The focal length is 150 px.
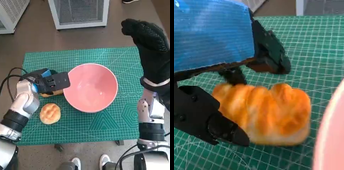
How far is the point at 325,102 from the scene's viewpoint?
0.175 metres

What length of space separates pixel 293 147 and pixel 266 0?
1.732m

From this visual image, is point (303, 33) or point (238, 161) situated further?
point (303, 33)

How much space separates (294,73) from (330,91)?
5.1 centimetres

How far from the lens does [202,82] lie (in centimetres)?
23.4

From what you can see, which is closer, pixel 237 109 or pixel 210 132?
pixel 210 132

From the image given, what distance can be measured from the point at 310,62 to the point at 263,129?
0.418 ft

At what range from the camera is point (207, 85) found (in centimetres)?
22.8

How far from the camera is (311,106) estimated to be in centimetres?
17.6

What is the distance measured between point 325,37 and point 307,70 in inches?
2.79

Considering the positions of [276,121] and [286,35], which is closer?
[276,121]

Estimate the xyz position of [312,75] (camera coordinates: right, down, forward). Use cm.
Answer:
(7.0, -1.3, 20.0)

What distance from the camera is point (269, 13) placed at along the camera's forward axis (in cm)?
143.3

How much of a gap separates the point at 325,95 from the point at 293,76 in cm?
4.7

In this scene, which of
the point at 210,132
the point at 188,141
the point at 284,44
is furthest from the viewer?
the point at 284,44

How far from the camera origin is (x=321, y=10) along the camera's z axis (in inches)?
47.48

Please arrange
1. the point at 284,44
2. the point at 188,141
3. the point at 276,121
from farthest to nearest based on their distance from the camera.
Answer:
1. the point at 284,44
2. the point at 188,141
3. the point at 276,121

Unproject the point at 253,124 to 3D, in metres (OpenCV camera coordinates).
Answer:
(-0.005, 0.036, 0.135)

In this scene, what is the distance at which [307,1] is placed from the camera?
1.212 meters

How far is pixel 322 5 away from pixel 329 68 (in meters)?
1.213

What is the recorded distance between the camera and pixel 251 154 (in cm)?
15.6

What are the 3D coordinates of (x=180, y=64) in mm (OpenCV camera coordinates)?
(-30, -8, 56)

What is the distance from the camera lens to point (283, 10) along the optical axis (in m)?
1.419
